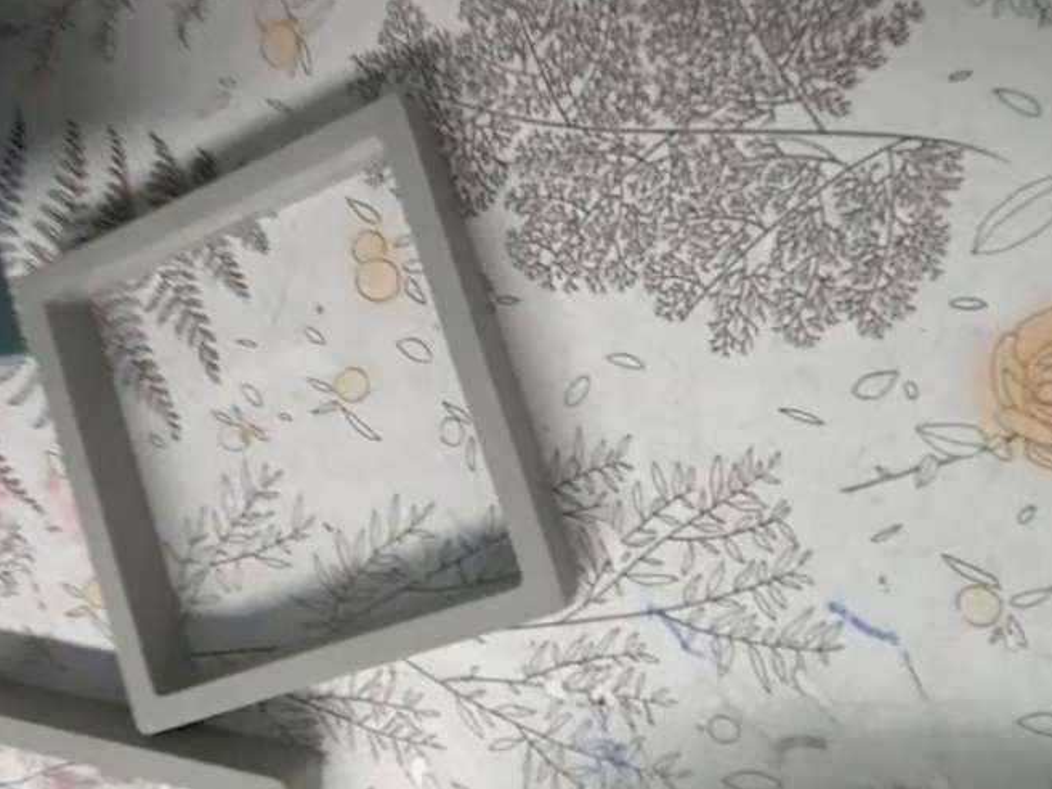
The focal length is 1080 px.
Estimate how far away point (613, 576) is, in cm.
23.6
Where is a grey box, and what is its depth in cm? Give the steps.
Pixel: (185, 683)
Edges: (65, 477), (501, 344)
Apparent span = sqrt((501 - 65)^2 + (477 - 344)^2) = 456 px
Real span: about 11.1 cm
Distance = focal length * real span / apparent span = 1080 * 11.1 / 456 = 26.3 cm
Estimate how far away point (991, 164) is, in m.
0.210
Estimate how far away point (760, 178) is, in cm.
22.5
